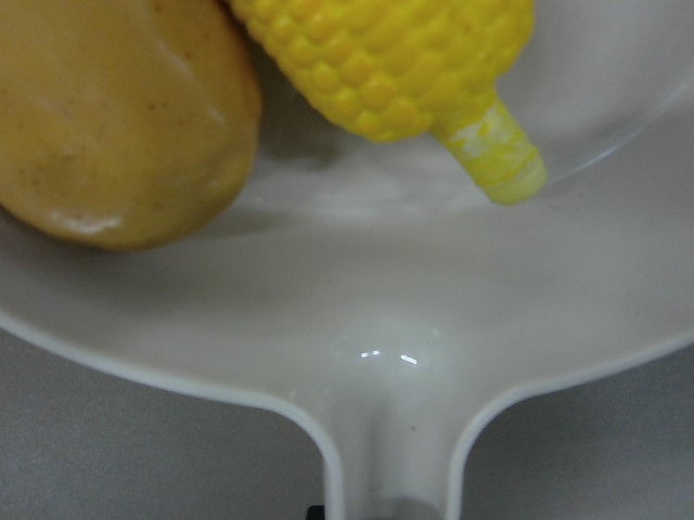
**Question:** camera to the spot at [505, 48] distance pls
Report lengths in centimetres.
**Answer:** The depth is 10.5 cm.

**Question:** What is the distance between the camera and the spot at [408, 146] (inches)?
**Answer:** 5.6 in or so.

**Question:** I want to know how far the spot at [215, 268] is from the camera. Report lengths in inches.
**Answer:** 5.6 in.

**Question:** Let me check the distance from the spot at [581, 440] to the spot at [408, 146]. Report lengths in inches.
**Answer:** Around 6.5 in.

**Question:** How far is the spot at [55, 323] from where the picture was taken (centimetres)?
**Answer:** It's roughly 10.8 cm from the lens.

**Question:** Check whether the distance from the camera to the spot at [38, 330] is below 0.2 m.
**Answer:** yes

